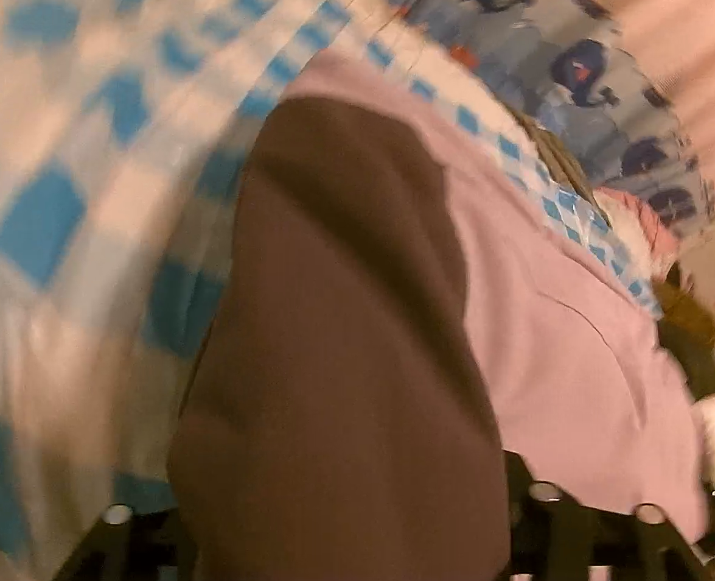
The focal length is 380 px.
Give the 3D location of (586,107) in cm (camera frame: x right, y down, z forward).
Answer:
(69.9, -59.8, 92.1)

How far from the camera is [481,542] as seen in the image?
2.43 inches

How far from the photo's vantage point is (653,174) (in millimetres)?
1074

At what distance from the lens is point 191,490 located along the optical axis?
2.45 inches

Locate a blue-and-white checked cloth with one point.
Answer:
(36, 232)

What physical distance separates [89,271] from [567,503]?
182mm

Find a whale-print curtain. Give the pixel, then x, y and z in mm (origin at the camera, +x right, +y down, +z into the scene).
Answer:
[583, 68], at (649, -684, 824)

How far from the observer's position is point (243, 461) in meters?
0.062

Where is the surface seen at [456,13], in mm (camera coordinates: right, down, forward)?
(240, -736, 767)

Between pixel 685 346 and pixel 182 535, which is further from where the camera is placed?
pixel 685 346

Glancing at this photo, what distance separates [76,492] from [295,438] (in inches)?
4.04

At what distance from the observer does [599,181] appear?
1115 millimetres

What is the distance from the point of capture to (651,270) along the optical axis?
1.180 m

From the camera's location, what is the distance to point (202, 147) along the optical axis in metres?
0.205

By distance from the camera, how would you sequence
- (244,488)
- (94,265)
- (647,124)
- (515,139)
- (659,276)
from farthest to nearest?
(659,276) > (647,124) > (515,139) > (94,265) > (244,488)

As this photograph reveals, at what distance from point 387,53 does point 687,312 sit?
149.3 centimetres

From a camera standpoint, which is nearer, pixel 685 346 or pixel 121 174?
pixel 121 174

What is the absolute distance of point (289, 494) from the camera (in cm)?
5.8

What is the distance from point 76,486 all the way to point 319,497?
0.347 ft
